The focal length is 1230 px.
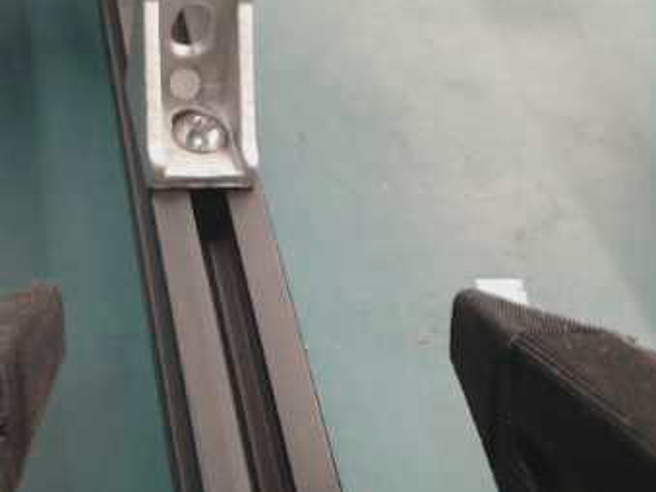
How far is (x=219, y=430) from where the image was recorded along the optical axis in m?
0.17

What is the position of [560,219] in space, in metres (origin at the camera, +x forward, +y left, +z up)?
(0.282, -0.052, 0.006)

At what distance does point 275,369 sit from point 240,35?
60mm

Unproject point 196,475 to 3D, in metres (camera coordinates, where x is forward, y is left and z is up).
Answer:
(0.167, 0.018, -0.031)

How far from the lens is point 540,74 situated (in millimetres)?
321

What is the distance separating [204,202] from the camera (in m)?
0.21

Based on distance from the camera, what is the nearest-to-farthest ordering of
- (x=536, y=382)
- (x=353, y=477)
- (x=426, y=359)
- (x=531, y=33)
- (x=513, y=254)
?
1. (x=536, y=382)
2. (x=353, y=477)
3. (x=426, y=359)
4. (x=513, y=254)
5. (x=531, y=33)

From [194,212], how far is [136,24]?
33mm

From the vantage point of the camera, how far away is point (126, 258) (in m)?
0.24

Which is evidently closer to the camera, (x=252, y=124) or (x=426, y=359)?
(x=252, y=124)

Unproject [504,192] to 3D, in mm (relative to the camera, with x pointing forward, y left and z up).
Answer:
(284, -40, 12)

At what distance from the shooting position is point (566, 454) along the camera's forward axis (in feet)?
0.40

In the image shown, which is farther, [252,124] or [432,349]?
[432,349]

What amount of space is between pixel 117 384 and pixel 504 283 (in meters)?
0.09

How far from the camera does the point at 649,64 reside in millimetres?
335

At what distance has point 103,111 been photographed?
0.886ft

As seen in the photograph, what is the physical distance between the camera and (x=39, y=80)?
0.894 ft

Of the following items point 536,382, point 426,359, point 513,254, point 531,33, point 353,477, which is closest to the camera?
point 536,382

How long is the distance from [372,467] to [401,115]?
0.338 ft

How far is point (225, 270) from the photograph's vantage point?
19.8 cm

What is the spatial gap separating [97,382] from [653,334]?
118 mm

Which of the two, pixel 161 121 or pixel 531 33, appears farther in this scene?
pixel 531 33

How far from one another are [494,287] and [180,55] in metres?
0.09
